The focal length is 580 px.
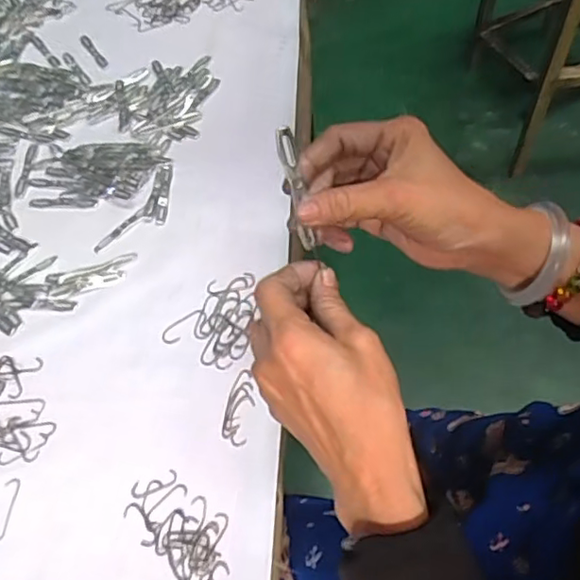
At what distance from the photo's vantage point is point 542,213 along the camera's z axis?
13.28 inches

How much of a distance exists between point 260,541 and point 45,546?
0.510 ft

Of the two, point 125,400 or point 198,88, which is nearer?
point 125,400

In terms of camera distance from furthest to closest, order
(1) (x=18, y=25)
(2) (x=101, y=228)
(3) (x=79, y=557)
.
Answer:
1. (1) (x=18, y=25)
2. (2) (x=101, y=228)
3. (3) (x=79, y=557)

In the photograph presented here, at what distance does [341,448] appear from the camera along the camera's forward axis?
0.940ft

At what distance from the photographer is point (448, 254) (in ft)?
1.089

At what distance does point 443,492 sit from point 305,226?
52.8 centimetres

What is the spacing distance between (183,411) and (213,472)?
5.5cm

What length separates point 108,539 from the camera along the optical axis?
1.415 feet

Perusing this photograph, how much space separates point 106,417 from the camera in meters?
0.475

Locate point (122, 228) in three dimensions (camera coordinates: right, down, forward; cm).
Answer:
(-15.9, -5.9, 56.0)

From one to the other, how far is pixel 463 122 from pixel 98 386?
1419 mm

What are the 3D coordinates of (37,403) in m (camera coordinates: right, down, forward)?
(-0.205, 0.092, 0.486)

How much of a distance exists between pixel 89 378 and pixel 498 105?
1468 mm

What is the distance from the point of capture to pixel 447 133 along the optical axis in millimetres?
1639

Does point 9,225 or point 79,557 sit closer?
point 79,557

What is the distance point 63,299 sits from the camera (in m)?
0.527

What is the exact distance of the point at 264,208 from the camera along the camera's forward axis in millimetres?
557

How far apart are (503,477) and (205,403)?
299 millimetres

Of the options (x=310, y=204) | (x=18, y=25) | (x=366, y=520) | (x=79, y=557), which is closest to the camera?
(x=366, y=520)

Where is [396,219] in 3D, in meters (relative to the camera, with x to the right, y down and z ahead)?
(0.057, -0.038, 0.310)

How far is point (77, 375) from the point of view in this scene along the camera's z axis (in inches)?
19.46

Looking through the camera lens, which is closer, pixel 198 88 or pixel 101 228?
pixel 101 228
